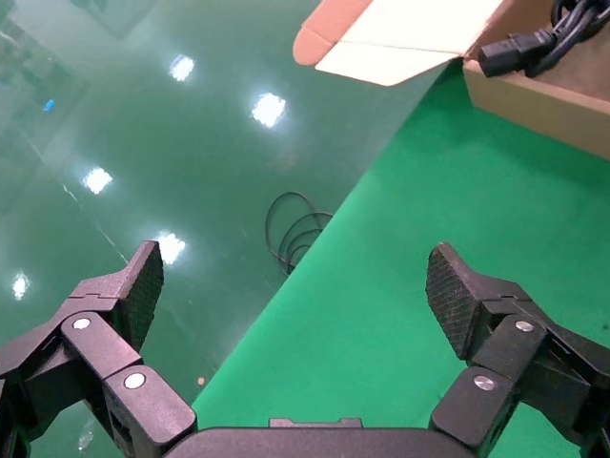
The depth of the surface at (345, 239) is 34.1 cm.
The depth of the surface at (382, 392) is 28.8 cm.
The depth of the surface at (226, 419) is 32.5 cm.
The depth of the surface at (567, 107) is 27.1 cm.
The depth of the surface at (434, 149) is 33.8 cm.
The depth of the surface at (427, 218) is 32.0 cm.
